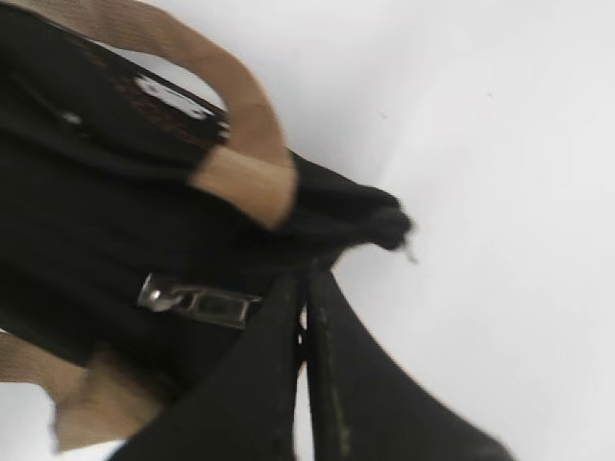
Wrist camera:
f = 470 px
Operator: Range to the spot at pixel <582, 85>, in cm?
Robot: 31.2cm
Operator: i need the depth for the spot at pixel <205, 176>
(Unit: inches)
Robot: 5.4in
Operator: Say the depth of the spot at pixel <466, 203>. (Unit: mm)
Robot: 310mm
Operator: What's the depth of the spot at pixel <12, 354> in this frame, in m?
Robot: 0.226m
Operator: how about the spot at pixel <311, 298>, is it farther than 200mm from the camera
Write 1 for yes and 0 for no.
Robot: 0
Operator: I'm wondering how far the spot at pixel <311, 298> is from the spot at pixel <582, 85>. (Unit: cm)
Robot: 29.4cm
